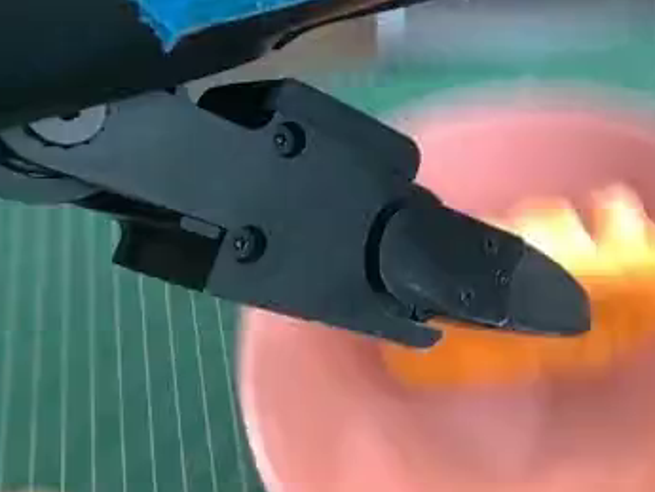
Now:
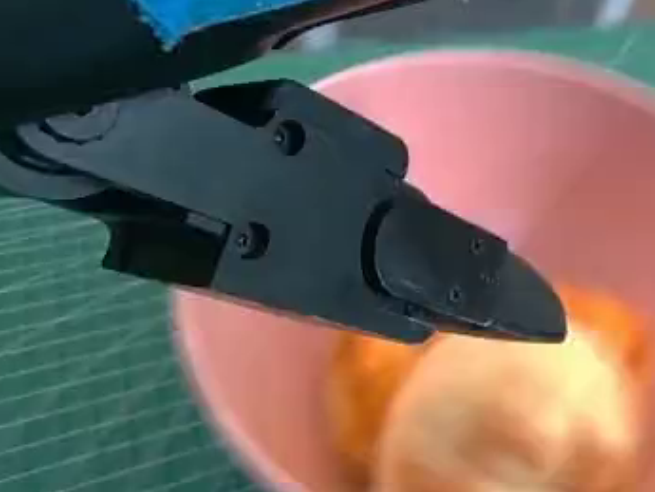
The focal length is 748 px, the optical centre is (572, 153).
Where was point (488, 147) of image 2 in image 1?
[543, 182]
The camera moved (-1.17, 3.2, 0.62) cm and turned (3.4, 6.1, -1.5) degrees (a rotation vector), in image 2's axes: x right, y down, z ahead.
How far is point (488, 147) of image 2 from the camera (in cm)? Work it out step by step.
In image 1: (543, 182)
Lens distortion: small
Without the rotation = (543, 182) rotated by (-3.4, -6.1, 1.5) degrees = (461, 225)
Shift in y = 225 − 147 = 78 px
Pixels from centre = 225 − 153 = 72 px
Depth = (focal length × move down − pixels from centre × move ahead) ÷ shift = (748 × 3.2 − 72 × 0.62) ÷ 78 = (2393.6 − 44.64) ÷ 78 = 2348.96 ÷ 78 = 30.1 cm
